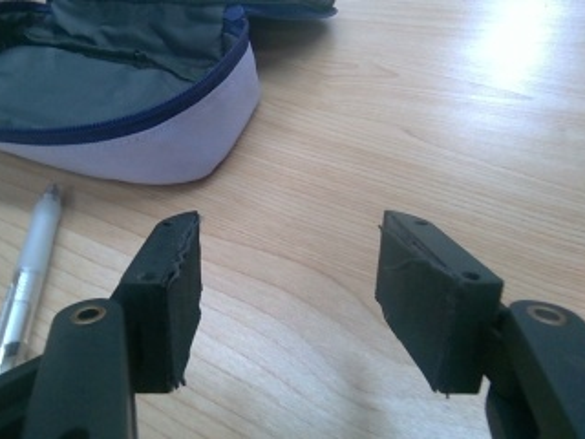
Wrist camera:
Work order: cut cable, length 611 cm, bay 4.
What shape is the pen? The pen is long, thin and roughly cylindrical.
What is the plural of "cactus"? The plural of "cactus" is "cacti" or "cactuses".
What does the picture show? A robot gripper's two dark fingers are over a light wood surface, with an open zippered case and a pen nearby.
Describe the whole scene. A light wood-grain surface fills most of the view, with a bright reflection at the upper right. An open pale case with a dark lining sits at the upper left, and a pen lies below it. Two dark gripper fingers reach in from the bottom, with nothing held between them.
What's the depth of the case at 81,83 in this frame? 24.0 cm
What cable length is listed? The listed cable length is 611 cm.
